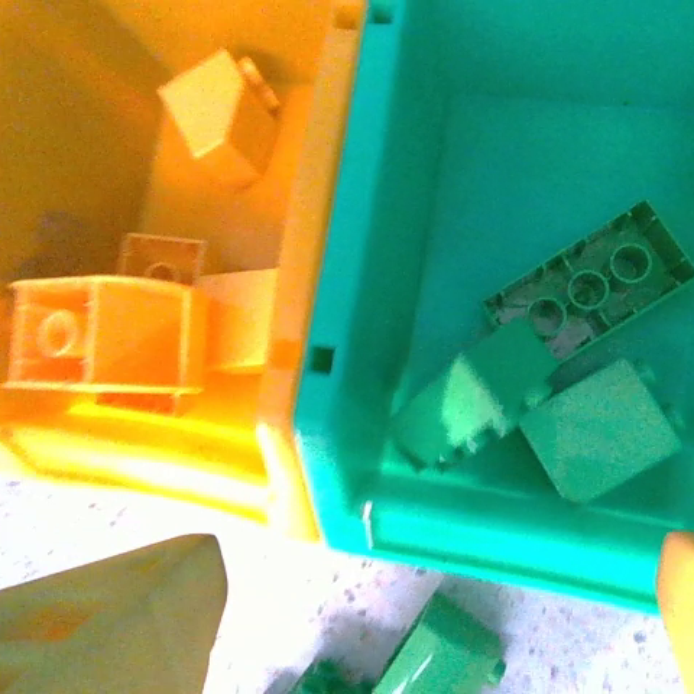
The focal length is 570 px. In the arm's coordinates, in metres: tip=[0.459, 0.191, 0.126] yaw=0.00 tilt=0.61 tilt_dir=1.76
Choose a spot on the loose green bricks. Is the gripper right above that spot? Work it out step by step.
Loose green bricks: at (437, 660)
Going straight down, the gripper lands at: (469, 508)
Error right in the picture ~ -0.012 m
Error up in the picture ~ -0.048 m
Picture right, in the arm's axes = (cos(yaw), sin(yaw)) = (cos(0.00), sin(0.00)) = (1.000, 0.000)
Picture up, in the arm's axes = (-sin(yaw), cos(yaw)) = (0.000, 1.000)
Move = error right * picture right + error up * picture up = -0.012 * (1.000, 0.000) + (-0.048) * (0.000, 1.000) = (-0.012, -0.048) m
New position = tip + move = (0.459, 0.191) + (-0.012, -0.048) = (0.447, 0.143) m
Length of the move = sqrt((-0.012)**2 + (-0.048)**2) = 0.049 m
Lined up (within 0.02 m)? 0.049 >= 0.02, so no
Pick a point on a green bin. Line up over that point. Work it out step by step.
Green bin: at (547, 159)
Going straight down, the gripper lands at: (469, 508)
Error right in the picture ~ 0.027 m
Error up in the picture ~ 0.121 m
Picture right, in the arm's axes = (cos(yaw), sin(yaw)) = (cos(0.00), sin(0.00)) = (1.000, 0.000)
Picture up, in the arm's axes = (-sin(yaw), cos(yaw)) = (0.000, 1.000)
Move = error right * picture right + error up * picture up = 0.027 * (1.000, 0.000) + 0.121 * (0.000, 1.000) = (0.027, 0.121) m
New position = tip + move = (0.459, 0.191) + (0.027, 0.121) = (0.486, 0.312) m
Length of the move = sqrt(0.027**2 + 0.121**2) = 0.124 m
Already lined up (within 0.02 m)? 0.124 >= 0.02, so no
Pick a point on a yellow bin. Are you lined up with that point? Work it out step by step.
Yellow bin: at (55, 159)
Going straight down, the gripper lands at: (469, 508)
Error right in the picture ~ -0.135 m
Error up in the picture ~ 0.111 m
Picture right, in the arm's axes = (cos(yaw), sin(yaw)) = (cos(0.00), sin(0.00)) = (1.000, 0.000)
Picture up, in the arm's axes = (-sin(yaw), cos(yaw)) = (0.000, 1.000)
Move = error right * picture right + error up * picture up = -0.135 * (1.000, 0.000) + 0.111 * (0.000, 1.000) = (-0.135, 0.111) m
New position = tip + move = (0.459, 0.191) + (-0.135, 0.111) = (0.324, 0.302) m
Length of the move = sqrt((-0.135)**2 + 0.111**2) = 0.175 m
Lined up (within 0.02 m)? 0.175 >= 0.02, so no
